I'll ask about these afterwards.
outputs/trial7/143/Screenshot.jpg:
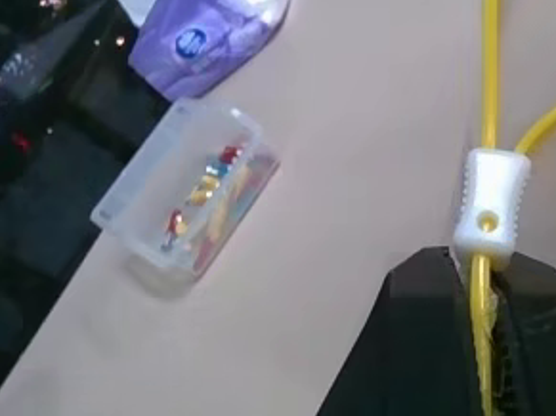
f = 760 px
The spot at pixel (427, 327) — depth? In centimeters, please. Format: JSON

{"answer_cm": 7.2}

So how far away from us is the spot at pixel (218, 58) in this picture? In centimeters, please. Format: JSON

{"answer_cm": 56.9}

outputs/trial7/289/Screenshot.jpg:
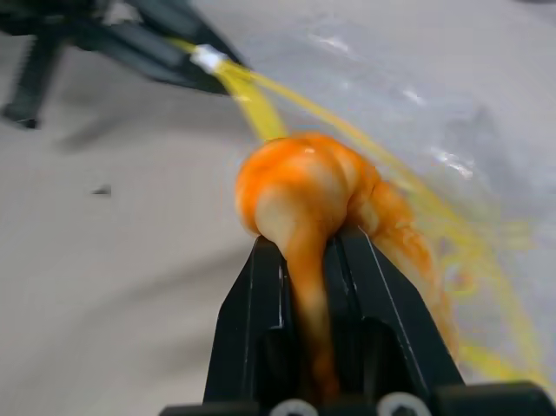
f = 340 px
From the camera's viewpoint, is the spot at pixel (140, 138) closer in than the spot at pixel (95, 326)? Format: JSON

{"answer": false}

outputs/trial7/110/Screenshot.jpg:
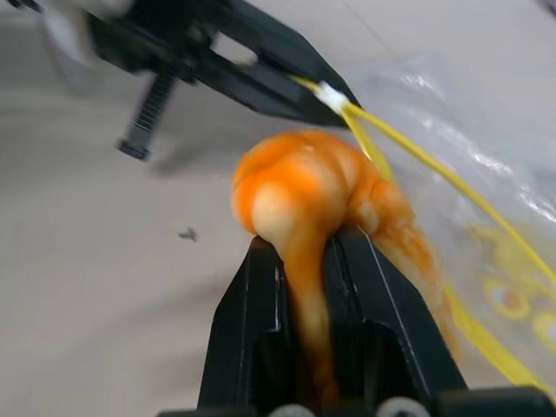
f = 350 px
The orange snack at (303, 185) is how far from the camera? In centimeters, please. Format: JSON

{"answer_cm": 7.4}

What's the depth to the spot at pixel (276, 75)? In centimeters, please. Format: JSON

{"answer_cm": 14.5}

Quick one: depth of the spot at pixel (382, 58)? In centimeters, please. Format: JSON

{"answer_cm": 26.2}

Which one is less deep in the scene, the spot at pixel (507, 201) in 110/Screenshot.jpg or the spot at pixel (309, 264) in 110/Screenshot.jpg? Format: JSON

{"answer": "spot at pixel (309, 264) in 110/Screenshot.jpg"}

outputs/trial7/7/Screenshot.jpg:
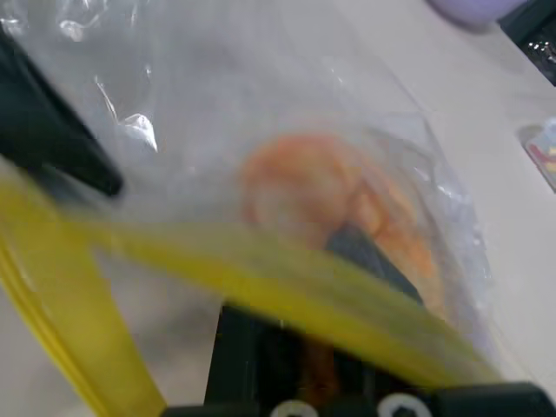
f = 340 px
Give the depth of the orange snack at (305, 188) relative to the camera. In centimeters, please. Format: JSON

{"answer_cm": 13.9}

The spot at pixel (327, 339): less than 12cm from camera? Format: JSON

{"answer": true}

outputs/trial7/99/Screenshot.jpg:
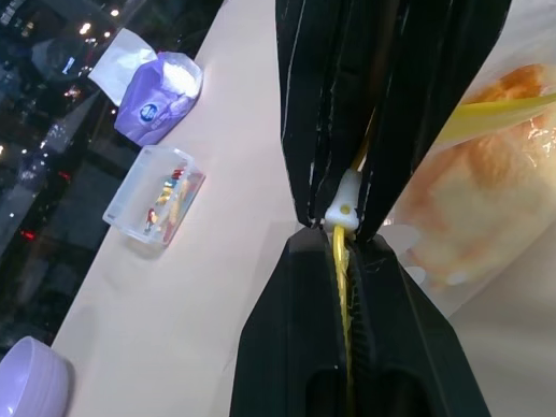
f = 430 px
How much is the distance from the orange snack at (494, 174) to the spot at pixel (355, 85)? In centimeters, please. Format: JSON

{"answer_cm": 9.6}

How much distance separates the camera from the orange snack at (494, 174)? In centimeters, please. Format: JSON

{"answer_cm": 14.2}

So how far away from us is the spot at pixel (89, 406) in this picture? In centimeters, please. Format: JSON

{"answer_cm": 37.0}

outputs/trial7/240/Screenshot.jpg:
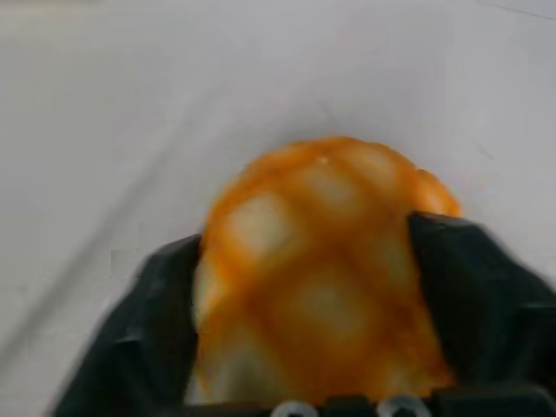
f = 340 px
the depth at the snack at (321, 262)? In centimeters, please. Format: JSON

{"answer_cm": 7.7}

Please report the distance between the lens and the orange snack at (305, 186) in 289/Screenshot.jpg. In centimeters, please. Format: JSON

{"answer_cm": 7.4}

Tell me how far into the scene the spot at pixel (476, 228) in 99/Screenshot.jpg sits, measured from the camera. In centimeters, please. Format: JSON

{"answer_cm": 15.4}

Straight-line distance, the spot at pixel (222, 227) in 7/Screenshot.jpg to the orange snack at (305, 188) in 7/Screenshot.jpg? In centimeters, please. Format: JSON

{"answer_cm": 4.5}

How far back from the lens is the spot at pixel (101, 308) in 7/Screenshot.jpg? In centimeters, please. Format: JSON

{"answer_cm": 7.2}

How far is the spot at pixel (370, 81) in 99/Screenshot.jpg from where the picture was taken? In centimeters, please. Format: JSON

{"answer_cm": 6.9}

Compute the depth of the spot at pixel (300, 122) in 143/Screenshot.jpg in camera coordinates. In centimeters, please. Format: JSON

{"answer_cm": 44.9}

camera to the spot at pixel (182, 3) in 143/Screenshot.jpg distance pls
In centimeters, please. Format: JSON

{"answer_cm": 55.3}

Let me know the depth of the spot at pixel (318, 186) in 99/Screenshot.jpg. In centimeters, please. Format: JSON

{"answer_cm": 7.9}

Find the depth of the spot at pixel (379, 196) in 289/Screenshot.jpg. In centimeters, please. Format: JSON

{"answer_cm": 9.8}

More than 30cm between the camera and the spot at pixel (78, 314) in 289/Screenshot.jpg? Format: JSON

{"answer": false}

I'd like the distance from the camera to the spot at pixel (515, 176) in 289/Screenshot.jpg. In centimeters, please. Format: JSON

{"answer_cm": 22.8}

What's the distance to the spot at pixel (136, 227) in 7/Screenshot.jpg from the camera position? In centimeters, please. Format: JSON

{"answer_cm": 8.8}

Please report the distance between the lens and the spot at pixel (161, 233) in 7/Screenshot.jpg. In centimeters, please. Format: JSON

{"answer_cm": 9.1}

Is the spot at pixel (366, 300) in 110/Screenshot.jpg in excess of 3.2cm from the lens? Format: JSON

{"answer": true}

